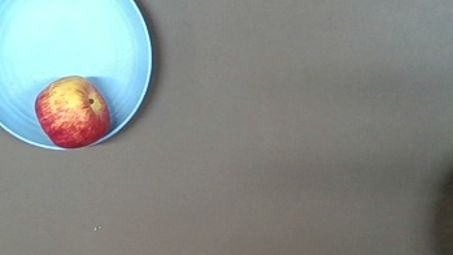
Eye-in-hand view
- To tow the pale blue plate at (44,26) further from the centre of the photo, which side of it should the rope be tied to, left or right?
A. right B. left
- B
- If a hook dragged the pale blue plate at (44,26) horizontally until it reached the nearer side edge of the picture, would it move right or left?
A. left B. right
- A
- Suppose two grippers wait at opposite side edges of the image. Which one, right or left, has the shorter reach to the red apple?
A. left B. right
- A
